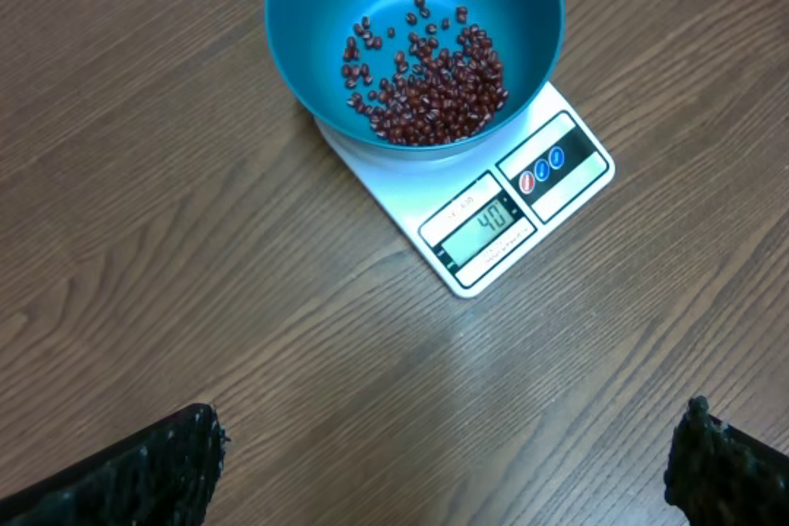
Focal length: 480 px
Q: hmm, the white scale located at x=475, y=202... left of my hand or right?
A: right
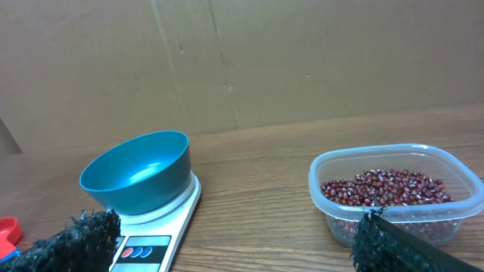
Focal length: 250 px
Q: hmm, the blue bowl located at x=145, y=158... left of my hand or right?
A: left
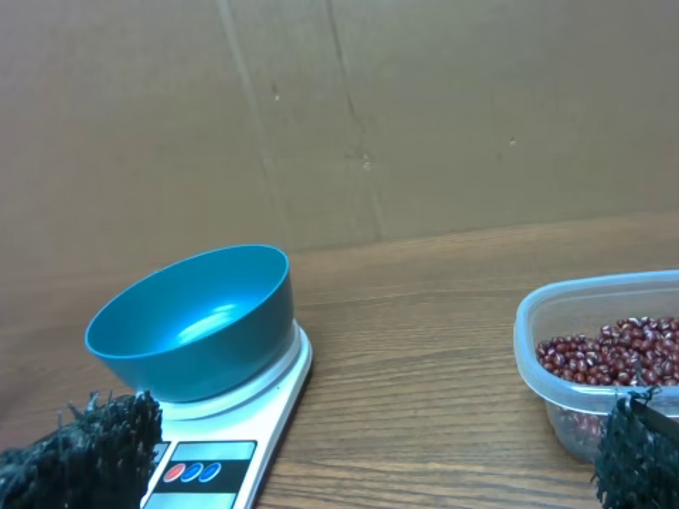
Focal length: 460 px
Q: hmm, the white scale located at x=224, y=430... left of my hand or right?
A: left
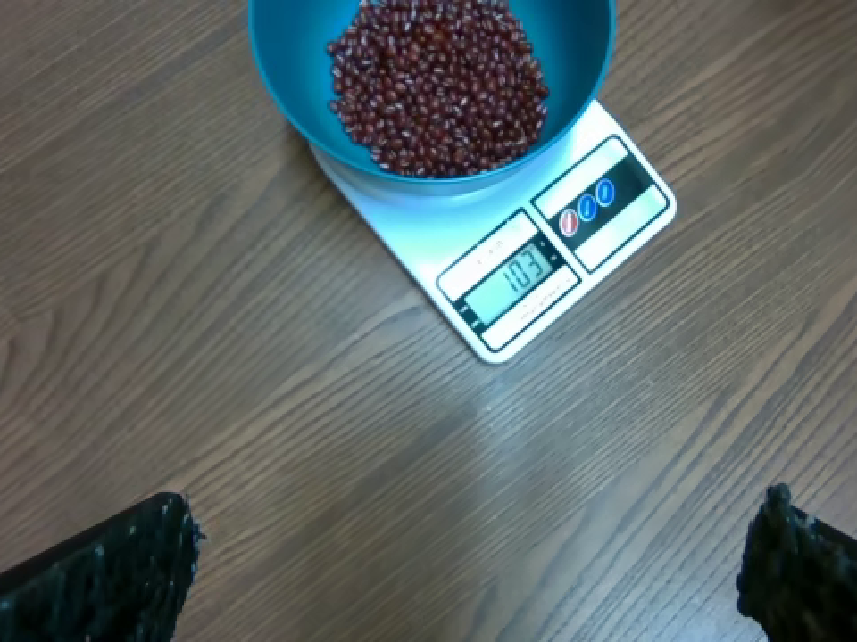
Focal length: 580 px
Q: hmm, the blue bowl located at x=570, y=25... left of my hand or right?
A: right
